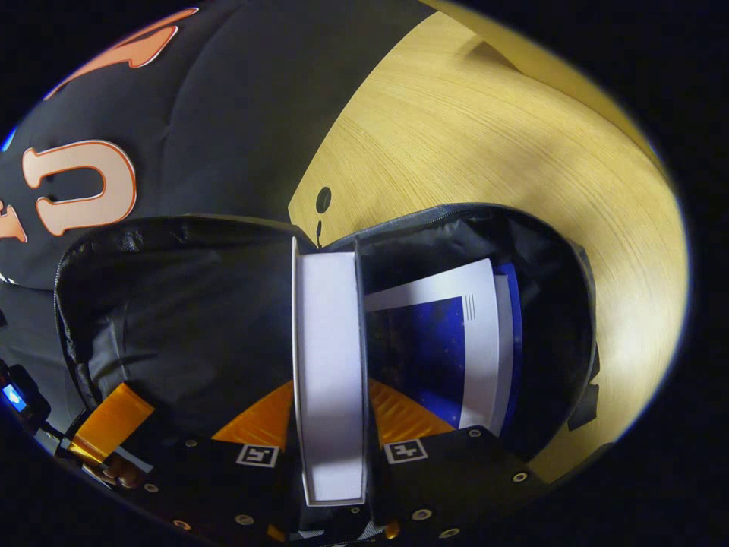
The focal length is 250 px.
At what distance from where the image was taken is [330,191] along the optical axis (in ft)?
1.386

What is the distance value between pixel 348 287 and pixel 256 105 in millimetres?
425

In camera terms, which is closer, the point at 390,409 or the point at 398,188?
the point at 390,409

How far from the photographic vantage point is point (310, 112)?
1.212 ft

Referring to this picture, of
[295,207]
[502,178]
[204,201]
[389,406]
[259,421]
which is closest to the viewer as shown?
[259,421]

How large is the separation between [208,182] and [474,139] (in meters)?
0.489

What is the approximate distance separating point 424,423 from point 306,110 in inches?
20.69

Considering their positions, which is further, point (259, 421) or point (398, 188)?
point (398, 188)

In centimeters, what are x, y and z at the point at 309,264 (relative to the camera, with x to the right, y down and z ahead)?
(-2.9, -0.5, 12.6)

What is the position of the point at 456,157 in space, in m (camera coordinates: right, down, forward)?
(0.104, -0.139, 0.222)

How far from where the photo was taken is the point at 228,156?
0.374m

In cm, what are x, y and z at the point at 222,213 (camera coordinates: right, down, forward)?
(-33.6, -16.9, 50.3)

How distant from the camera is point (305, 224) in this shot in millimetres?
501

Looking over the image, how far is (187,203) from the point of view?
1.369ft

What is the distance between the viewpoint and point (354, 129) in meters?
0.363

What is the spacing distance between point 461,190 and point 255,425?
268mm

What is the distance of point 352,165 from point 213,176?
292mm

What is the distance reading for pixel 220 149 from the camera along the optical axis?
1.144ft

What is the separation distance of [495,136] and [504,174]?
5.0 centimetres

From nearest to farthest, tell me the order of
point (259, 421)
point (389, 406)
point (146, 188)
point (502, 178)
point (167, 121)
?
point (259, 421)
point (389, 406)
point (502, 178)
point (167, 121)
point (146, 188)

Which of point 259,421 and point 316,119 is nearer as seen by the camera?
point 259,421

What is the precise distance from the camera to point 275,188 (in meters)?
0.516

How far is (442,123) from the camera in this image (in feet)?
0.746
